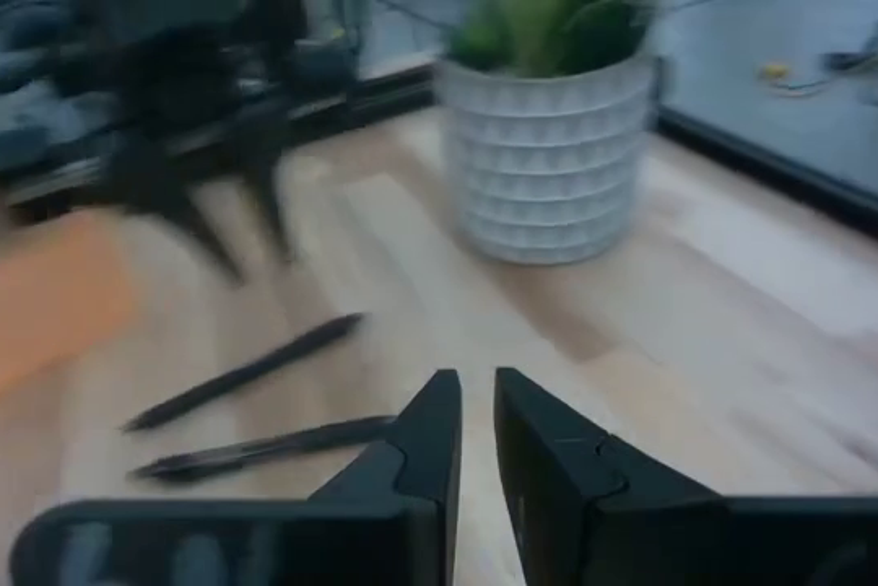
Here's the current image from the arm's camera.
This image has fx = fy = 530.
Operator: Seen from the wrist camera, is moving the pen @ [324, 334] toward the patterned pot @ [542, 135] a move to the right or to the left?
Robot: right
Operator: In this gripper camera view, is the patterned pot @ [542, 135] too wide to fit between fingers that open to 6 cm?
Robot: yes
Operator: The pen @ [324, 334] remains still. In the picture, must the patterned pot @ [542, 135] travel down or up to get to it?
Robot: down
